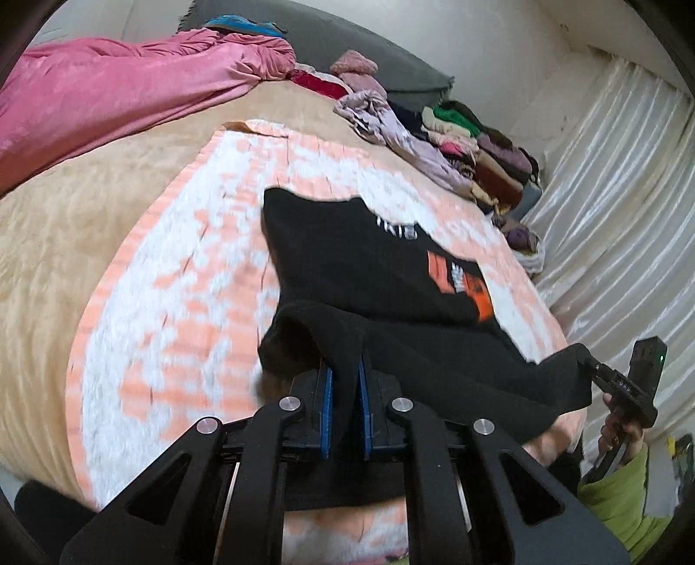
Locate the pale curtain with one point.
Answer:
(608, 209)

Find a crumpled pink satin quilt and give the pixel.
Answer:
[109,96]

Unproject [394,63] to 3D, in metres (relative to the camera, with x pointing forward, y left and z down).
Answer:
(1.466, -0.372, -1.667)

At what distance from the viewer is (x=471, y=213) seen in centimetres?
86.1

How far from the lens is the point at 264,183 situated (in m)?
0.355

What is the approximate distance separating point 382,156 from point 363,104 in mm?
416

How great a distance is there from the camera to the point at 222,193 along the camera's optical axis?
0.971 feet

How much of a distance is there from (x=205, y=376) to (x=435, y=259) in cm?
35.7

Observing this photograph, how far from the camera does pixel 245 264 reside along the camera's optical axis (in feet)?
0.807

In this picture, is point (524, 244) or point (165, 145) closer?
point (165, 145)

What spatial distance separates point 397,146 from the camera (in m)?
0.893

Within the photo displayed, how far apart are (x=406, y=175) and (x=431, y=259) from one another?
17.26 inches

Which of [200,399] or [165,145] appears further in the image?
[165,145]

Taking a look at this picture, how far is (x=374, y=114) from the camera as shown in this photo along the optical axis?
3.149 feet

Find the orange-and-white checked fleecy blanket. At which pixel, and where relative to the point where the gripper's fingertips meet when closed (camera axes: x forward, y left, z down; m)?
(174, 283), offset (0.066, 0.147, -0.037)

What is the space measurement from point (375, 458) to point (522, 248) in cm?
188.7

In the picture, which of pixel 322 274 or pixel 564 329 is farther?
pixel 564 329

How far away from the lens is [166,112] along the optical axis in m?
0.370

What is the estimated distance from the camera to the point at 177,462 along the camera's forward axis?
0.048 m

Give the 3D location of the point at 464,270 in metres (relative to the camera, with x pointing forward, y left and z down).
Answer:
(0.427, -0.204, -0.027)
